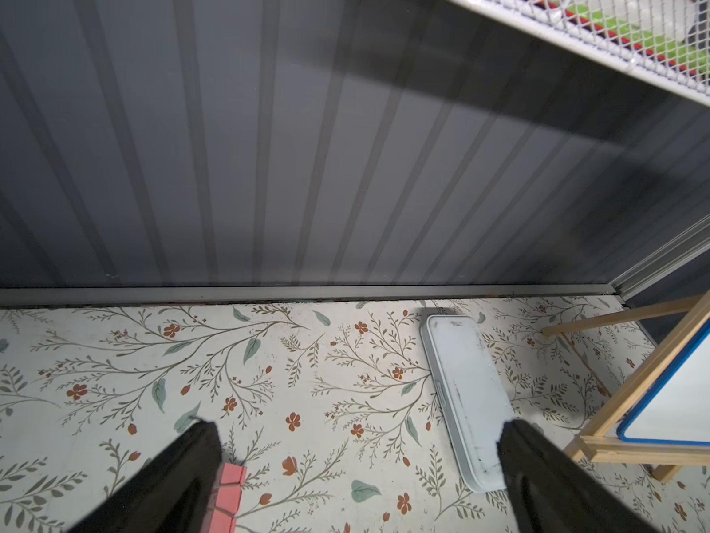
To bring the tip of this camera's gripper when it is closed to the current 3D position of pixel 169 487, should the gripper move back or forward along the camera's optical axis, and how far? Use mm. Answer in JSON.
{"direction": "back", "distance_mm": 23}

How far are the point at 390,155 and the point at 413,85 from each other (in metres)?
0.07

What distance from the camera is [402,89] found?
273mm

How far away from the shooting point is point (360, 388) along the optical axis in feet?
1.23

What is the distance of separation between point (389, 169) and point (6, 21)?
30.2cm

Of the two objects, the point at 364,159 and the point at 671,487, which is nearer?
the point at 364,159

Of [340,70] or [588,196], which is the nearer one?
[340,70]

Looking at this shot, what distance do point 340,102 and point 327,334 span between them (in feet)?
0.86

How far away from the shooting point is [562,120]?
0.33 metres

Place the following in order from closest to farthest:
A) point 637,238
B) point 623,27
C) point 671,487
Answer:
point 623,27, point 671,487, point 637,238

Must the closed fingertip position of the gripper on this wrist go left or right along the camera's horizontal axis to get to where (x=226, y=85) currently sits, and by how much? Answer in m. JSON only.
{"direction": "left", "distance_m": 0.105}

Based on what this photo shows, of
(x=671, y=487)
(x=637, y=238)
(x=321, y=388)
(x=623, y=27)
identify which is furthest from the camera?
(x=637, y=238)

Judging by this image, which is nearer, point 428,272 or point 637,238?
point 428,272

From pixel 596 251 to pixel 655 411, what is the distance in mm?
340

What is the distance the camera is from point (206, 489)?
3.50 inches

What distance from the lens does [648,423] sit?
32.8 cm

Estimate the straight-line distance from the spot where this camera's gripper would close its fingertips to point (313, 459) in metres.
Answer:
0.27

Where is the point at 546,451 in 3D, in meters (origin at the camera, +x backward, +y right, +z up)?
(-0.078, 0.050, -0.045)

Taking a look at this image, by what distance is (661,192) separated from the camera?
0.47 metres

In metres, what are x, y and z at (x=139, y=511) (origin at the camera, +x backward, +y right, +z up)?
(-0.063, -0.045, -0.048)

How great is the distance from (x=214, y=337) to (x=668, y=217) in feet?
2.53

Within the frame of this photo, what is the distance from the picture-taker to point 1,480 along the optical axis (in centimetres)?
24.6

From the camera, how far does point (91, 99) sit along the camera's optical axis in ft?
0.76

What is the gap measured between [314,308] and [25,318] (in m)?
0.31

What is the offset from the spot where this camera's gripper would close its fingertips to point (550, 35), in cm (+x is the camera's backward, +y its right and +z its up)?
(-4.0, 8.9, 14.9)

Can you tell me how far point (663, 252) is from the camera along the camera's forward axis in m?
0.62

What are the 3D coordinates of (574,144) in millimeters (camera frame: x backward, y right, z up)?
(-362, 267, 139)
